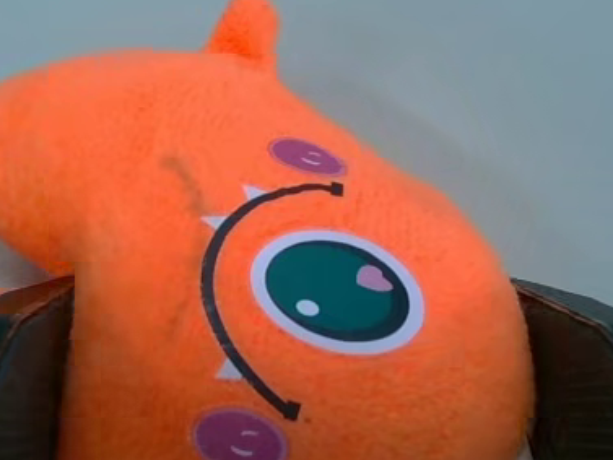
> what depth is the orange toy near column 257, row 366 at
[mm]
~74 mm.
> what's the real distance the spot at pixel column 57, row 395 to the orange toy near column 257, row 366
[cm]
~2.7 cm.
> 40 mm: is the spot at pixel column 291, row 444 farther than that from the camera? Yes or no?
Yes.
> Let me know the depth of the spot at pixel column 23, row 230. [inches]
~4.0 in.
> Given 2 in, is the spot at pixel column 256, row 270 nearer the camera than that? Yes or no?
No.
